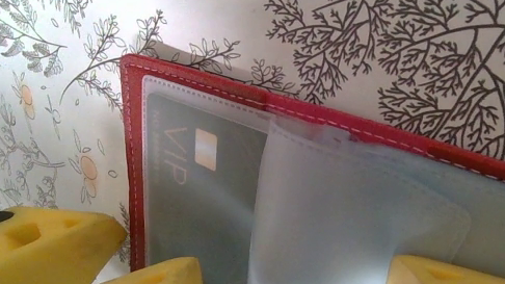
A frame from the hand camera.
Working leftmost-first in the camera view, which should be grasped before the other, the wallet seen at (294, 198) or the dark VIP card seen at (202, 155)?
the dark VIP card

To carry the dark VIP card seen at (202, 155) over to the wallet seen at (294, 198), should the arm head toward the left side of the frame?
no

